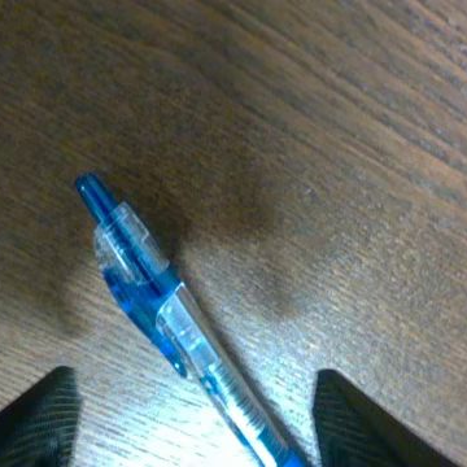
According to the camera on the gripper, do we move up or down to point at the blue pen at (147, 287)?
up
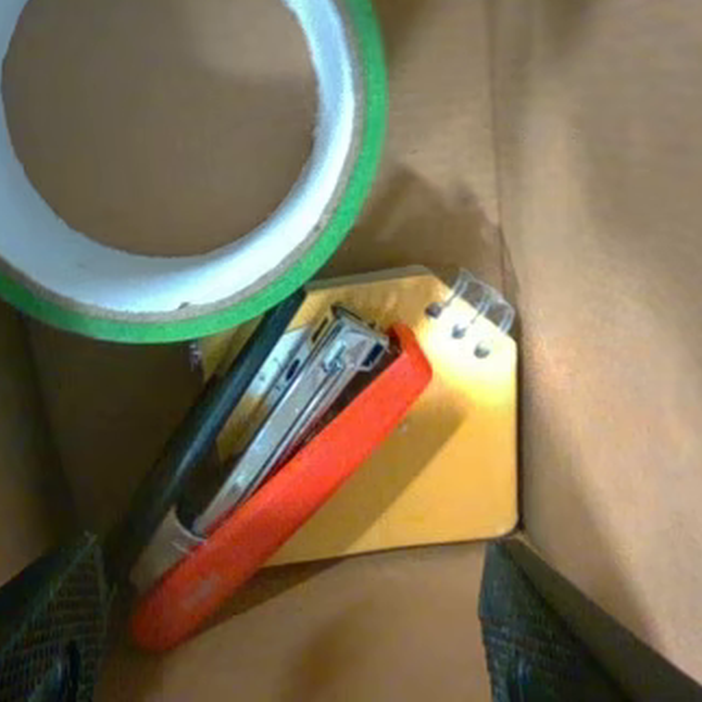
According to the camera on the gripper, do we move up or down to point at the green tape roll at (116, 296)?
up
